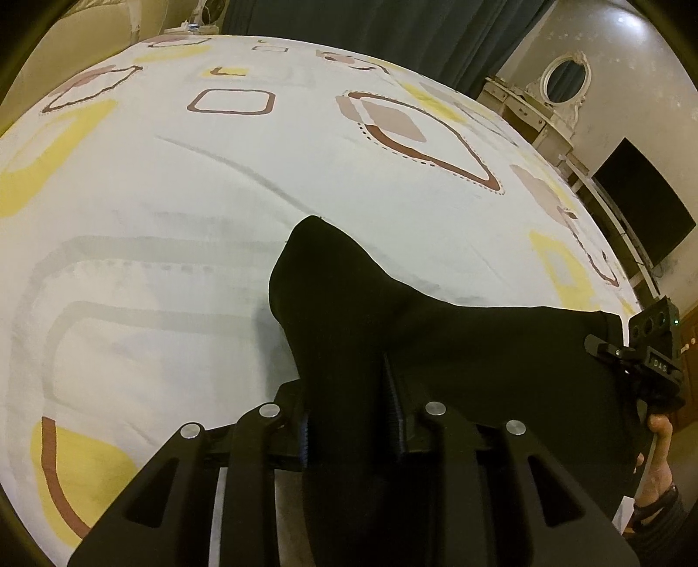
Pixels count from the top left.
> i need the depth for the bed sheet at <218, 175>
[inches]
6.9 in
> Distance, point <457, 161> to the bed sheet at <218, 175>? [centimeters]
32.8 cm
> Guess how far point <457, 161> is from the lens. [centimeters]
34.4 cm
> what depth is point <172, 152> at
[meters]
0.173 m
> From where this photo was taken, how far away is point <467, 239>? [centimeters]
23.3 cm
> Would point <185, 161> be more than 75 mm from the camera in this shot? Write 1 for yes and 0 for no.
1
